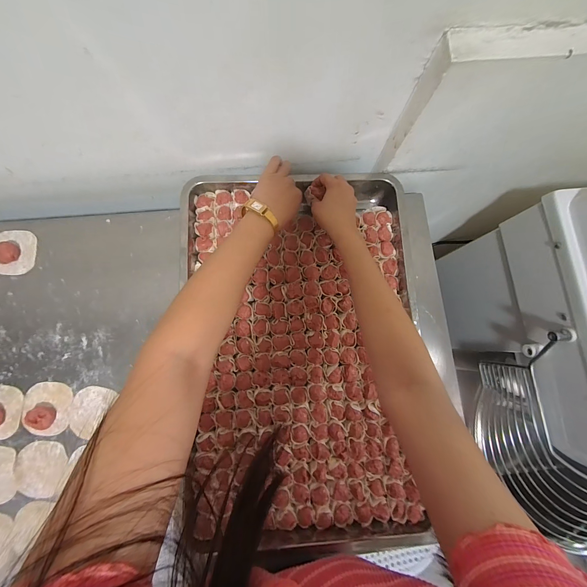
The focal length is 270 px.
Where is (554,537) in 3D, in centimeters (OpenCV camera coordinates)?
(55.7, 52.2, 58.1)

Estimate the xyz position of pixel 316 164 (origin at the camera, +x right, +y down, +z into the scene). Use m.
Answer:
(0.042, -0.233, 0.491)

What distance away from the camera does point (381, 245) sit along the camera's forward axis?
0.481 m

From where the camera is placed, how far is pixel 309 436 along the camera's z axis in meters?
0.429

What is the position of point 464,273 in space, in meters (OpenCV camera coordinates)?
(0.445, -0.053, 0.708)

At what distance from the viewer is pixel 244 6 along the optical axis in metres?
0.268

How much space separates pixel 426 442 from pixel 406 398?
0.153 feet

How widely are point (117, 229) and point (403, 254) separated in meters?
0.524

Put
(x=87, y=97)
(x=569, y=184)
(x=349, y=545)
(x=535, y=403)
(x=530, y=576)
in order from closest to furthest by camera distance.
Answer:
1. (x=530, y=576)
2. (x=87, y=97)
3. (x=349, y=545)
4. (x=535, y=403)
5. (x=569, y=184)

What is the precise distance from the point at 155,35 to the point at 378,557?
943mm

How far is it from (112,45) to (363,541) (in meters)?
0.715

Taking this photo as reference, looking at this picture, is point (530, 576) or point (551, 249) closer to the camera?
point (530, 576)

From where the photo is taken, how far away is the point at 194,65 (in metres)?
0.313

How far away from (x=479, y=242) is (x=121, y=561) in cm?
78.7

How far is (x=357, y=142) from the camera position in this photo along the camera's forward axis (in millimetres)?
454

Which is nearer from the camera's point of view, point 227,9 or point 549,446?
point 227,9

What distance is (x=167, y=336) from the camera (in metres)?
0.246

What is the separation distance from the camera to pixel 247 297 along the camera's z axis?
18.24 inches

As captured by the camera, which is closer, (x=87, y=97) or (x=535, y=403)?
(x=87, y=97)

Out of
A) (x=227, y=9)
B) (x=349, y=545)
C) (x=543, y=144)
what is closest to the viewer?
(x=227, y=9)

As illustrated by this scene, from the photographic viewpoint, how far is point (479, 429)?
627 millimetres

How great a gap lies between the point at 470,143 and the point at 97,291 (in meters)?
0.683

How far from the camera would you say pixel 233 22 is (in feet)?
0.916
